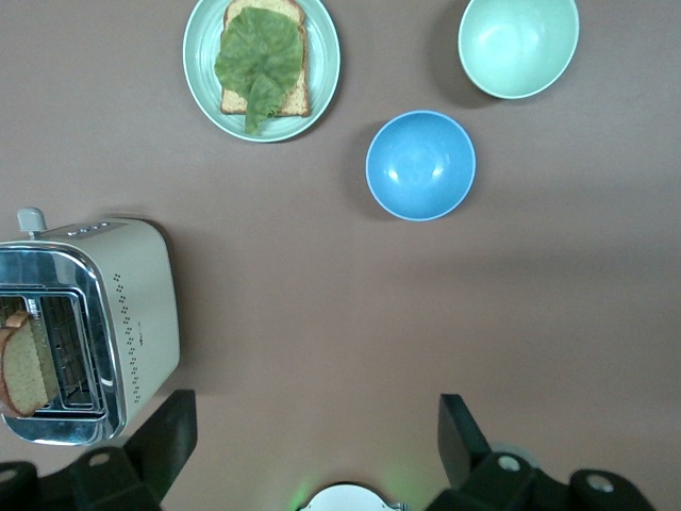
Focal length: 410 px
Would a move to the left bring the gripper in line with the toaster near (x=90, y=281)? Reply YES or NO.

YES

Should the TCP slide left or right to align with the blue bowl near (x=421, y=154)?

Right

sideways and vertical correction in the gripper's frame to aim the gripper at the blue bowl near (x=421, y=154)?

114 mm right, 168 mm up

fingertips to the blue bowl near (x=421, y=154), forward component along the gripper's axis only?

401 mm

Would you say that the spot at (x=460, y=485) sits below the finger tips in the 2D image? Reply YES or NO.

YES

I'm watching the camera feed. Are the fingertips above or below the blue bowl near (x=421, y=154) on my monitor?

Below

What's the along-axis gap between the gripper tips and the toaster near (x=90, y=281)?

274 mm

